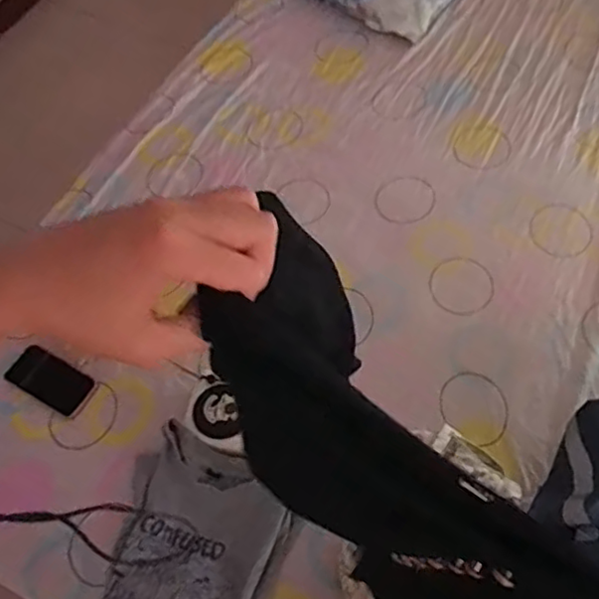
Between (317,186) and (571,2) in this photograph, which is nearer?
(317,186)

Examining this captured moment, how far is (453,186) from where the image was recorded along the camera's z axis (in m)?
1.203

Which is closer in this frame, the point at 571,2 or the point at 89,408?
the point at 89,408

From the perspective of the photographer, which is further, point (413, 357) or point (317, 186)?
point (317, 186)

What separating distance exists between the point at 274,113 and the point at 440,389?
668 mm

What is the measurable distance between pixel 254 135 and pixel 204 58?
23.1 centimetres

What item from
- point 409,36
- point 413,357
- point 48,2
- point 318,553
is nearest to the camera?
point 318,553

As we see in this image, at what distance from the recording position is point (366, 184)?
3.970 ft

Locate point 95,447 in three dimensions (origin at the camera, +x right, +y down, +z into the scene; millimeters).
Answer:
(-312, 227, 1022)

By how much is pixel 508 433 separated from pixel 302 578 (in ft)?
1.188

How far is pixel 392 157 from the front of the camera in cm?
124.6

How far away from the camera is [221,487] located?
36.91 inches

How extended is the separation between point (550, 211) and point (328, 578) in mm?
720

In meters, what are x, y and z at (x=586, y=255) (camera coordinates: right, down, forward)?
(0.502, -0.077, 1.108)

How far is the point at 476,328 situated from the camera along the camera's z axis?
41.54 inches

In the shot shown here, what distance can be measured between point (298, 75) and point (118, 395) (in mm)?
750

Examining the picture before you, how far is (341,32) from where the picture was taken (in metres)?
1.419

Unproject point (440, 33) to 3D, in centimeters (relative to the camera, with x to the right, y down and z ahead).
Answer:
(31.3, -59.1, 141.1)

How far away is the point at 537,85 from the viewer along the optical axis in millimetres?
1334

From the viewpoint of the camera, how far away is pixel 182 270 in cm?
28.1

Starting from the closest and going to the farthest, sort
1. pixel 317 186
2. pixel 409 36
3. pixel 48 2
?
1. pixel 317 186
2. pixel 409 36
3. pixel 48 2

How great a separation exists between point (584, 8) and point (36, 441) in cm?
144.8

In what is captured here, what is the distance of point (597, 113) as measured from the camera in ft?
4.225
